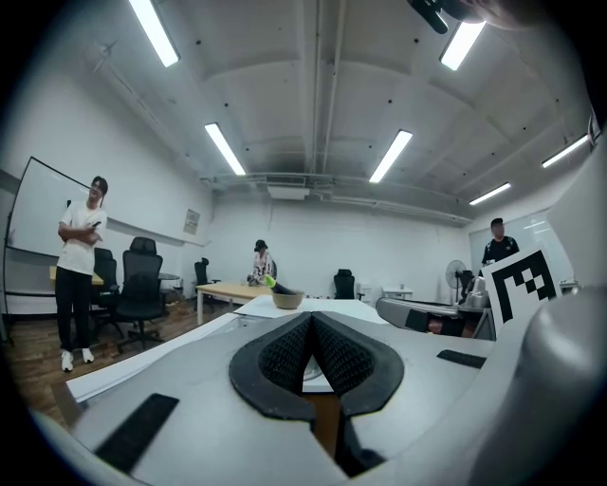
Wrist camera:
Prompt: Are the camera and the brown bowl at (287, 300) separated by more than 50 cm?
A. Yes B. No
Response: B

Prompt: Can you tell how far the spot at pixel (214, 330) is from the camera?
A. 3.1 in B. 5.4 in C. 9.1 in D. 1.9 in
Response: C

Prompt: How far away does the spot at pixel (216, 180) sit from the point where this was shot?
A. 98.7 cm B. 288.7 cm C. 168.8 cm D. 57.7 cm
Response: B

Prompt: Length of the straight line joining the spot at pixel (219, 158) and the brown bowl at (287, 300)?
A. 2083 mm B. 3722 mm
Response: B

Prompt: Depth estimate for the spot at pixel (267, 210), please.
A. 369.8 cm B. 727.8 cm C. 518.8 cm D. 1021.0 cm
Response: A

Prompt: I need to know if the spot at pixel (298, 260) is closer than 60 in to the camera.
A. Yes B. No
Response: B

